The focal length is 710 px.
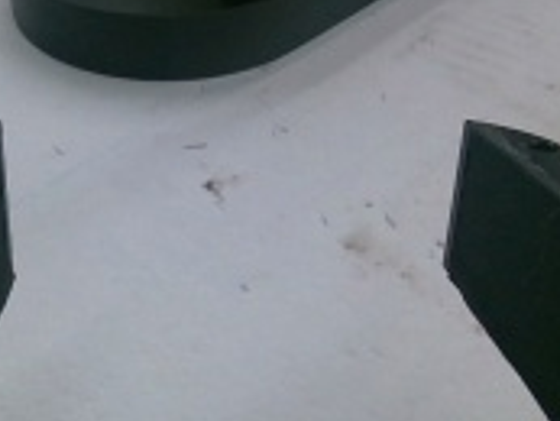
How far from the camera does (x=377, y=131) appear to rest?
0.876 ft

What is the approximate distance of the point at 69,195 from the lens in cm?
22.9

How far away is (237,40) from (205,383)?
14.4 centimetres

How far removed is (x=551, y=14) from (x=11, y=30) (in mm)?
248

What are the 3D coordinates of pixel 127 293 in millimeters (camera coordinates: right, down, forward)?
(-45, 24, 203)

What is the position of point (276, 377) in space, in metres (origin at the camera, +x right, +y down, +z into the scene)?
(-0.002, 0.043, 0.189)

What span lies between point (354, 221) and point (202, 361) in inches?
2.80

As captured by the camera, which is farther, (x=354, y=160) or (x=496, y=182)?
(x=354, y=160)

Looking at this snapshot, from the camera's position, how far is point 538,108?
0.933ft

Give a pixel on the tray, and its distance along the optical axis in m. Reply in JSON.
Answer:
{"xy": [195, 43], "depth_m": 0.270}

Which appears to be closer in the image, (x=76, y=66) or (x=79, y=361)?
(x=79, y=361)

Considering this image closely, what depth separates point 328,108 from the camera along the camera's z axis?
27.5 centimetres

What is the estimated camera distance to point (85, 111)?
0.26 meters

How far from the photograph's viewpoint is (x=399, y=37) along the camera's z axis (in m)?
0.32

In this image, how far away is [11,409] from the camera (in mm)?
174

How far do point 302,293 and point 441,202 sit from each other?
0.205ft

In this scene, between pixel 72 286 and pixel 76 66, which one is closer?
pixel 72 286

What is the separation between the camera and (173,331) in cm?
19.6
